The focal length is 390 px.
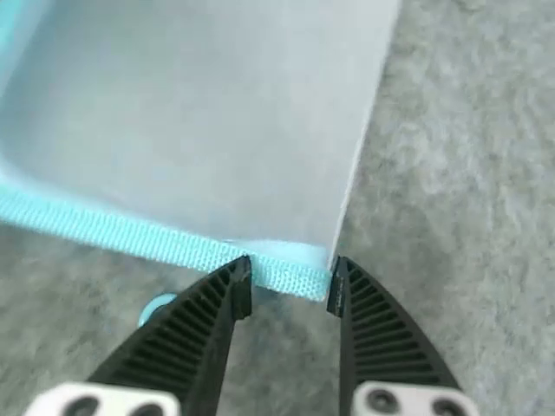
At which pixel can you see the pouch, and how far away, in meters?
(199, 130), 0.148 meters

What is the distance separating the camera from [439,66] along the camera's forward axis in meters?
0.176

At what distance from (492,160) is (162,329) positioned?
0.158m

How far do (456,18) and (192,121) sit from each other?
0.430ft

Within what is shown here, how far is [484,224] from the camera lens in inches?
6.83

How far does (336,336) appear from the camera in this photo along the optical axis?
0.498 feet

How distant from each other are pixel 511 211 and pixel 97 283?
174 mm

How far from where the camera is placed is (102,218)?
134 millimetres

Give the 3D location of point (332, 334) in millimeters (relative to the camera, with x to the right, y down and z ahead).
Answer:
(18, 49, 152)

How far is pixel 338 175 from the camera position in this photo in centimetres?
15.9

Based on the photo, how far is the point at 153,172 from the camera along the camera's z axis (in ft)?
0.467

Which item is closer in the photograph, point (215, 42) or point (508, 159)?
point (215, 42)

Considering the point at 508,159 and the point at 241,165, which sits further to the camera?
the point at 508,159

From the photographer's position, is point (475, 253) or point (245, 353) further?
point (475, 253)

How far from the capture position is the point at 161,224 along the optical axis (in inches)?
5.53

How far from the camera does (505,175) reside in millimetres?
179

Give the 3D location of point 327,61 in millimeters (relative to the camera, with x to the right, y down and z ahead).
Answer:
(17, -61, 163)

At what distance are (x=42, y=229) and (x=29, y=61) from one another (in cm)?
5.9
